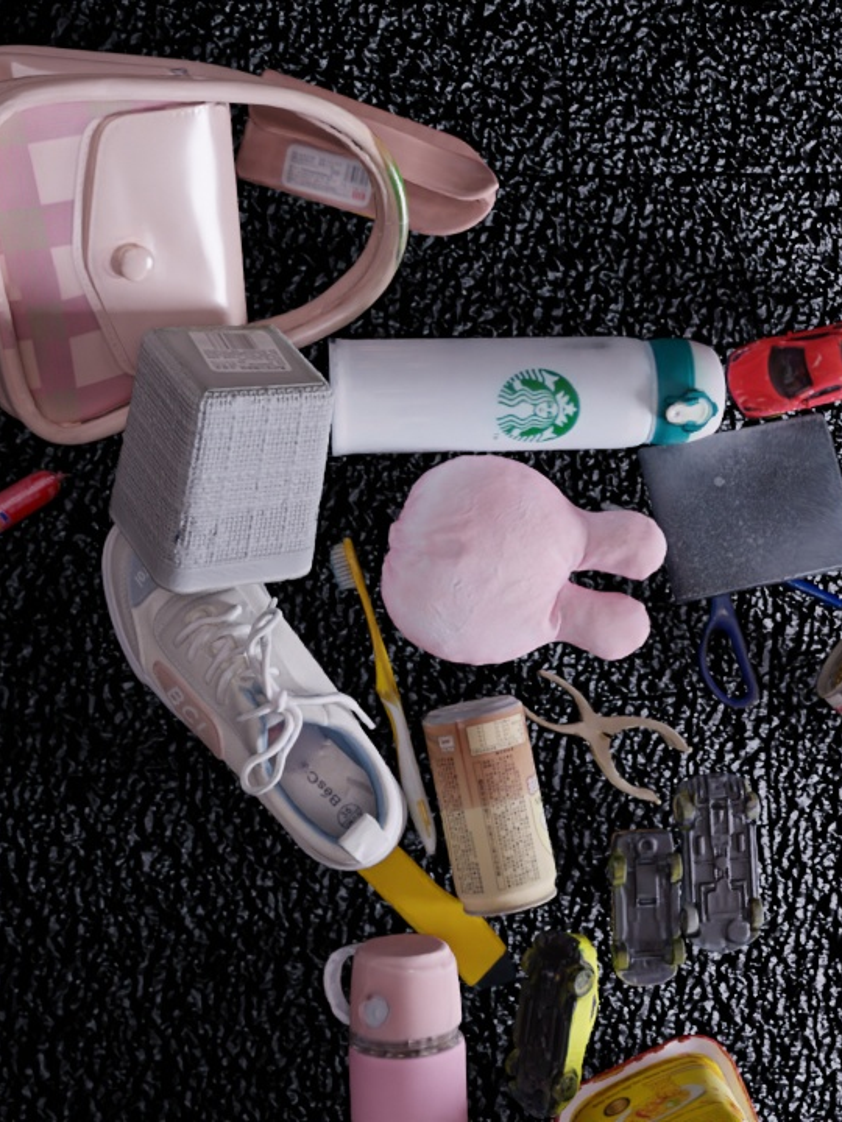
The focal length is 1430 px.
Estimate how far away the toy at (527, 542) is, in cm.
82.6
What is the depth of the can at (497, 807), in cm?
81.7
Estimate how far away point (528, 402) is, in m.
0.78
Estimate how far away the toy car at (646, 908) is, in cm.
84.0
